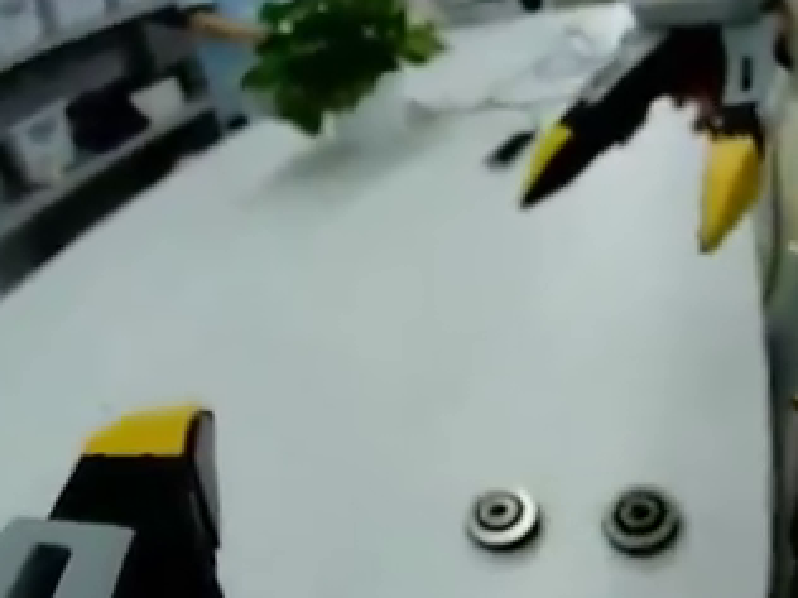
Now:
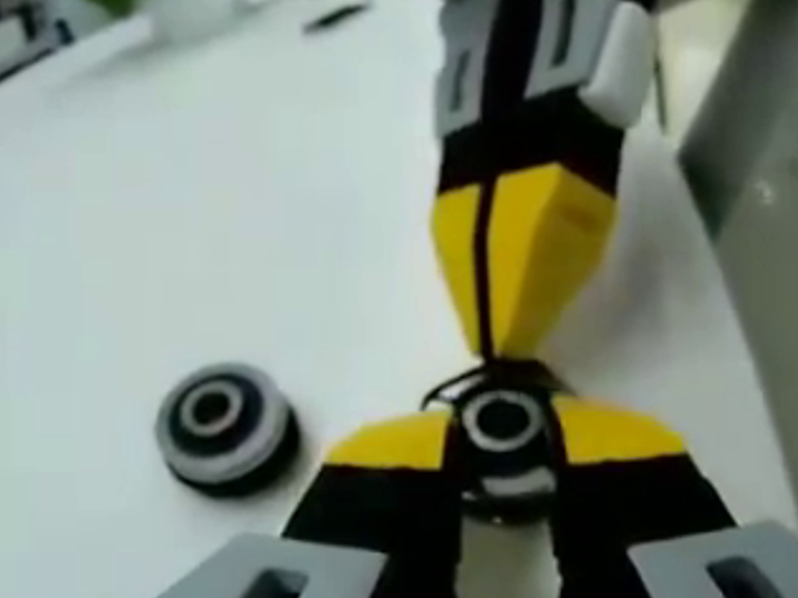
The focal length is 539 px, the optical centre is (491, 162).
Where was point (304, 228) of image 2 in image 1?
[526, 386]
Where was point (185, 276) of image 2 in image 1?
[450, 418]
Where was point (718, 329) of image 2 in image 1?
[759, 468]
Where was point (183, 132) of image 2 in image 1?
[409, 281]
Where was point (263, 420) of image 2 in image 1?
[526, 515]
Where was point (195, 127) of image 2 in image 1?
[419, 276]
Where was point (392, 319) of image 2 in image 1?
[586, 454]
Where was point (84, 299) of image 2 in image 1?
[375, 430]
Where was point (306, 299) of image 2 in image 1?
[534, 438]
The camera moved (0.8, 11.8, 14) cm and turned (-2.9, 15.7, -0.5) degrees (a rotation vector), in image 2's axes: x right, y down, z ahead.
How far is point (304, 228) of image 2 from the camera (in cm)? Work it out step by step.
Match in image 1: (526, 386)
Lens distortion: too large to triangulate
Depth by eye ≈ 24.0 cm
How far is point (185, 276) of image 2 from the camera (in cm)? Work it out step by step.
Match in image 1: (450, 418)
Lens distortion: too large to triangulate
Depth by eye ≈ 21.0 cm
